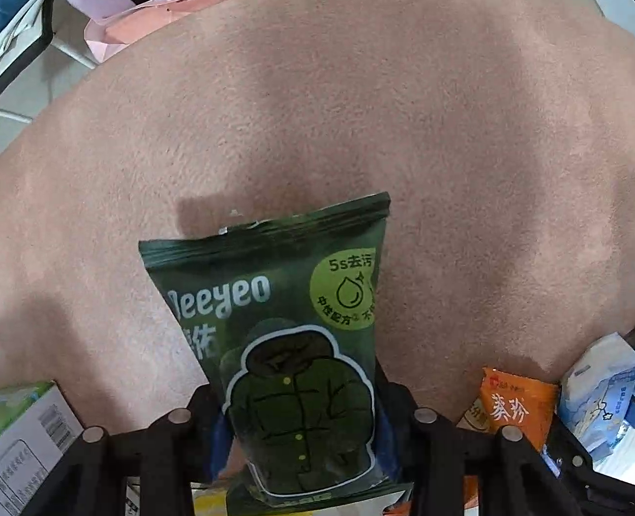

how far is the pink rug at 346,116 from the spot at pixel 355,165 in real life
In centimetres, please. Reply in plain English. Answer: Around 1.6 centimetres.
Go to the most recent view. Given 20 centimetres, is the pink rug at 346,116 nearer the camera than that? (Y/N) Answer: Y
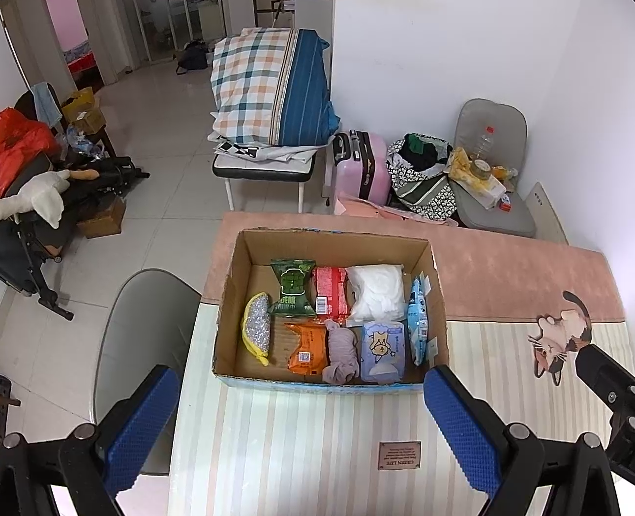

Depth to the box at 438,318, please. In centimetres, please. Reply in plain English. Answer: About 44.3 centimetres.
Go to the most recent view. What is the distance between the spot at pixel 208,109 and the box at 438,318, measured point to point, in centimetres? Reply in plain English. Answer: I get 254.6 centimetres.
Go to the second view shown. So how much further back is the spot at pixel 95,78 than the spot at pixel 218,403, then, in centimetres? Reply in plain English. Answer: That's about 253.3 centimetres.
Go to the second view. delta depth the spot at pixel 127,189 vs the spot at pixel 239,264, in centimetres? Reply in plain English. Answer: The spot at pixel 127,189 is farther by 120.8 centimetres.
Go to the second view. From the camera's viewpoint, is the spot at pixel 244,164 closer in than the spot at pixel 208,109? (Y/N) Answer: Y
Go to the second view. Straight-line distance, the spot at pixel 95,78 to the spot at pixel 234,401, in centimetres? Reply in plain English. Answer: Around 498.9 centimetres, point to point.
